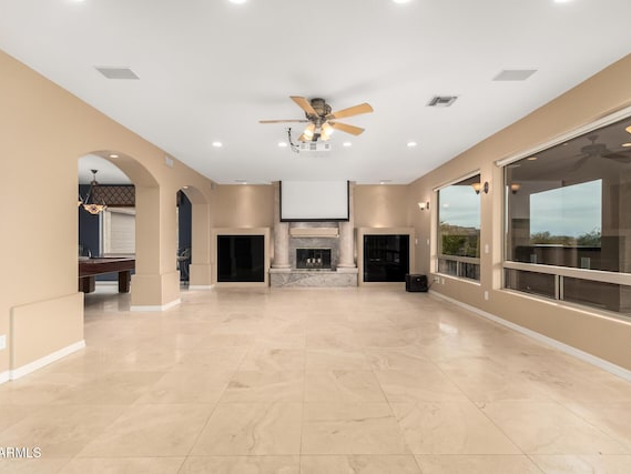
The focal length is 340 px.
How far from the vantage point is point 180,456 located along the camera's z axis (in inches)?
80.3

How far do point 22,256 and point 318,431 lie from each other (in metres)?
3.31

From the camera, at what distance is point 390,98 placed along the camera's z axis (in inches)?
161

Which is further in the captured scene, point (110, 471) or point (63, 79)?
point (63, 79)

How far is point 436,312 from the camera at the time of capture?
20.2 ft

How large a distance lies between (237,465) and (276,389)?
1.01 m

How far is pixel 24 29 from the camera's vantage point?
280cm

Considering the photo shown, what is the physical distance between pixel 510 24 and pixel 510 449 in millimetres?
3132

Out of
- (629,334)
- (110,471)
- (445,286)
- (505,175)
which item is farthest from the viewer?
(445,286)

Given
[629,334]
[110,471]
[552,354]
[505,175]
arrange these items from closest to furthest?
[110,471] < [629,334] < [552,354] < [505,175]

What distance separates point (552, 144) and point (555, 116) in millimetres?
388

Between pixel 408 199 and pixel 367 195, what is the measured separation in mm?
1251

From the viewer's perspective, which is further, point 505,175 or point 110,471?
point 505,175

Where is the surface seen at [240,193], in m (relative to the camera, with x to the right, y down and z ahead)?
(-2.29, -1.32, 10.24)

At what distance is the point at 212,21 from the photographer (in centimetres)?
269

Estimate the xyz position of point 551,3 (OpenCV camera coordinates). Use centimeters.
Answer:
(176, -173, 249)

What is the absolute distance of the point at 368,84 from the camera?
373cm

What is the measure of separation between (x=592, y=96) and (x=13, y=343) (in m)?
6.37

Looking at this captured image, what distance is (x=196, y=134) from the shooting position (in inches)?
217

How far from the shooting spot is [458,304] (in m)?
6.77

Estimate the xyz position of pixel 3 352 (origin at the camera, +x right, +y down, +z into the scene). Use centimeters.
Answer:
(-290, 107, 315)

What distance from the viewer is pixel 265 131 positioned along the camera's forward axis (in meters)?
5.33
